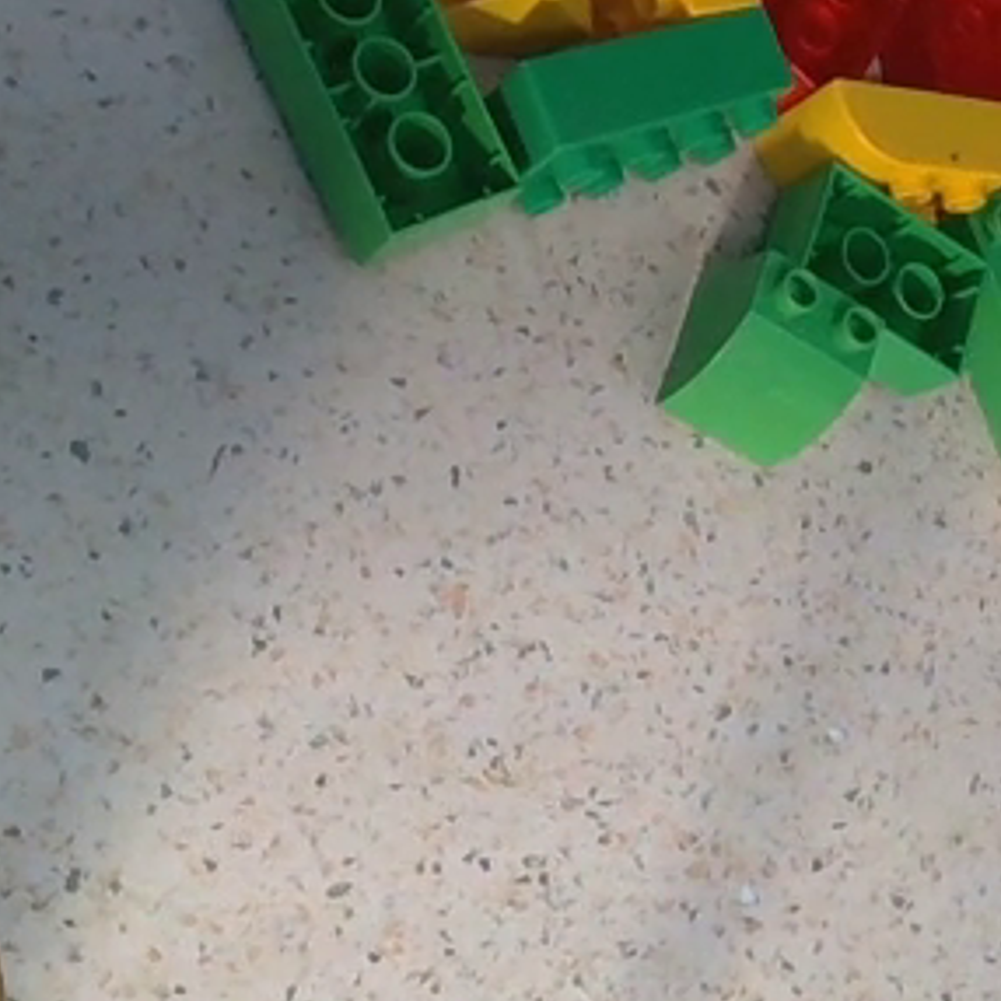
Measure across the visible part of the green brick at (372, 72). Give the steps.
Real size ≈ 3.6 cm
Edges: (284, 114), (448, 37)
Size in pixels = √((448 − 284)² + (114 − 37)²) = 181 px
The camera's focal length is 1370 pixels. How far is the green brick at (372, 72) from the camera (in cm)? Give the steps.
Distance = focal length × real size ÷ size in pixels = 1370 × 3.6 ÷ 181 = 27.2 cm
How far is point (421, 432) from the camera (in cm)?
27.3
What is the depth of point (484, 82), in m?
0.294
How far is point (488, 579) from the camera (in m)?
0.273
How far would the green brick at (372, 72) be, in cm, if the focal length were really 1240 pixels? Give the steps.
Distance = focal length × real size ÷ size in pixels = 1240 × 3.6 ÷ 181 = 24.7 cm
